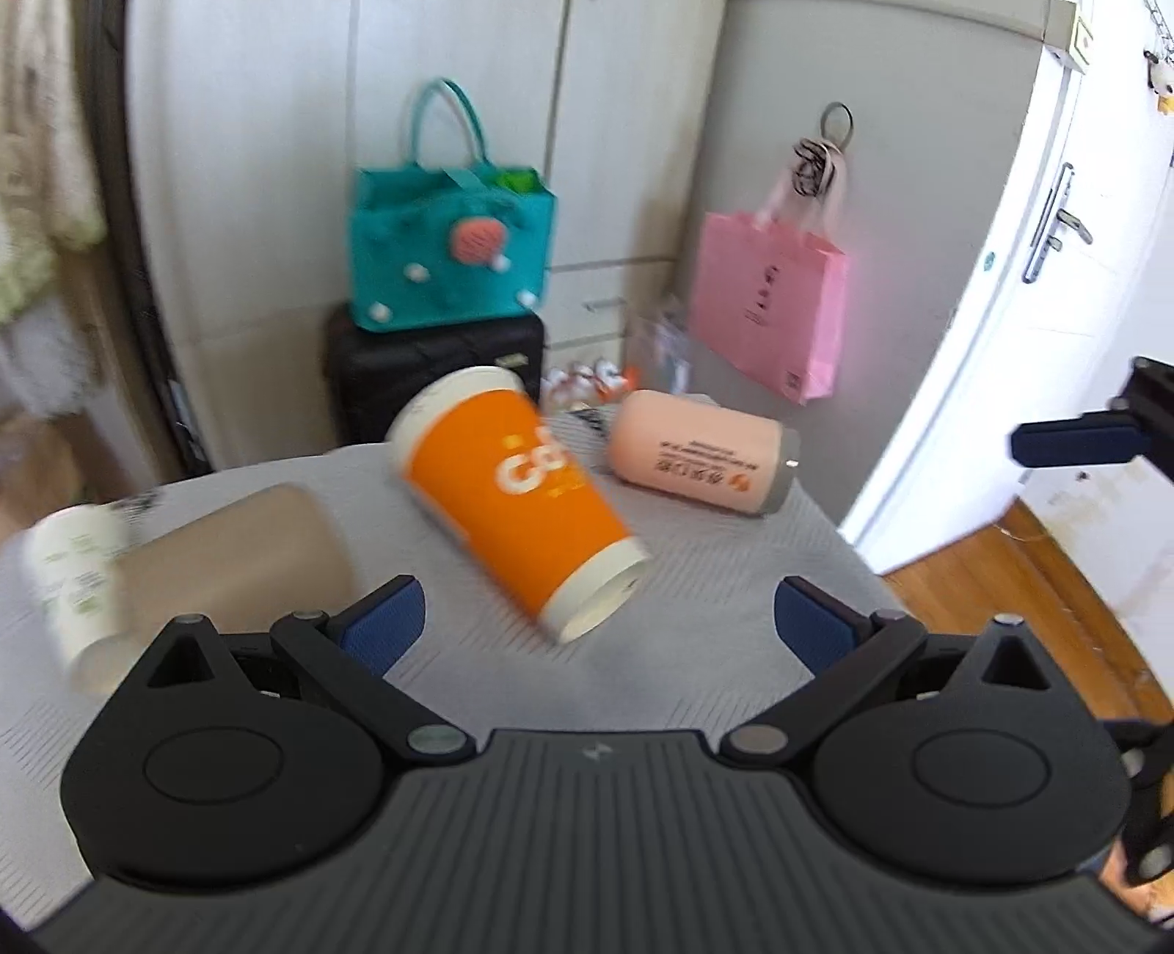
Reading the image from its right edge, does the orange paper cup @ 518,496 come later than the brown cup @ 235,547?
no
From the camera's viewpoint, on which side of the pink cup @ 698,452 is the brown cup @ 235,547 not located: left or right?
right
